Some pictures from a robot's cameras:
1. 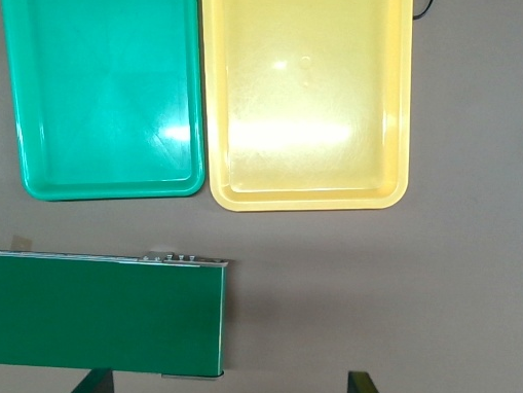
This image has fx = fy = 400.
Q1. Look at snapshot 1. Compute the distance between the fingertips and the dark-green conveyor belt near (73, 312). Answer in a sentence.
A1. The Euclidean distance from the gripper fingertips to the dark-green conveyor belt near (73, 312) is 0.426 meters.

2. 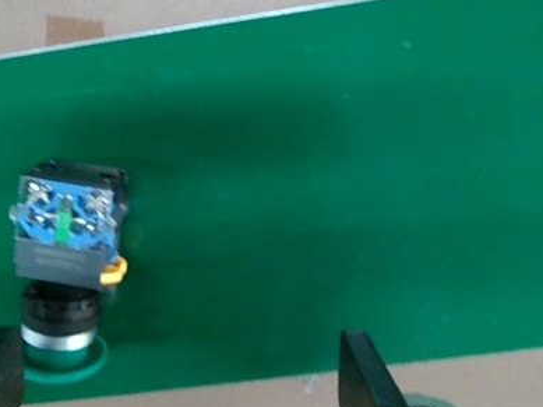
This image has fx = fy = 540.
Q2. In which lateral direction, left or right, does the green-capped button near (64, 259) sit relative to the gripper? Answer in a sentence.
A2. For alignment with the green-capped button near (64, 259), the direction of travel is left.

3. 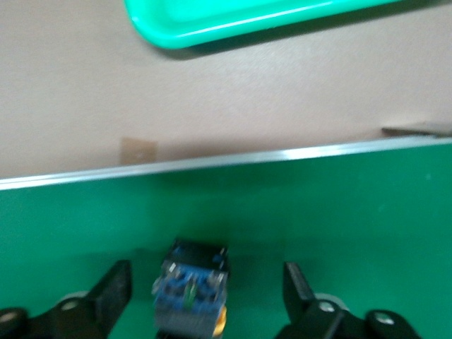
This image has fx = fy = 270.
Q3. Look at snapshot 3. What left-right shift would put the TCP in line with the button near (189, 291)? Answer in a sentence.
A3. The side offset from the fingertips to the button near (189, 291) works out to 0.008 meters to the left.

